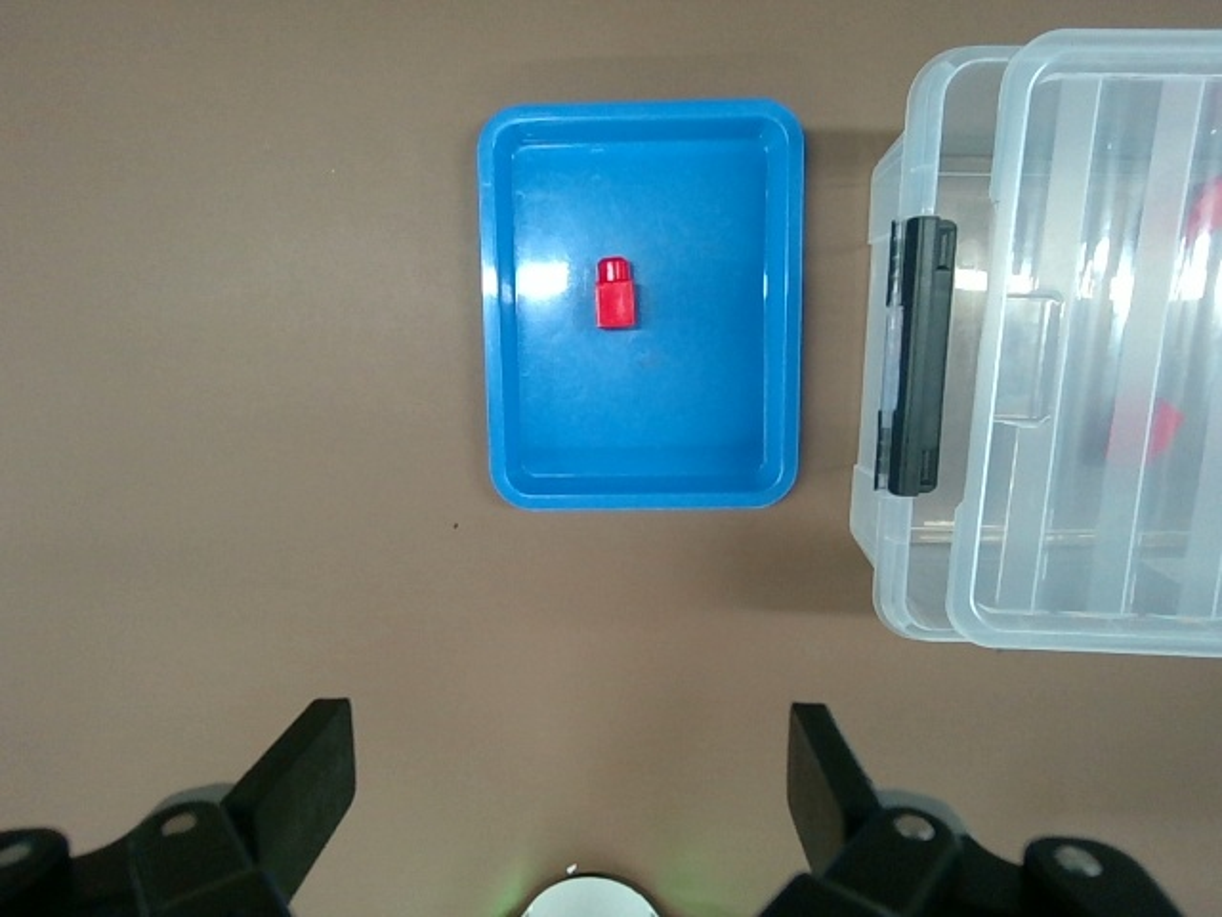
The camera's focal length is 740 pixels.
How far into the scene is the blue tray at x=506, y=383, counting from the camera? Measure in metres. Approximately 0.64 m.
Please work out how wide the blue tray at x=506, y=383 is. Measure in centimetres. I'd estimate 27 cm.
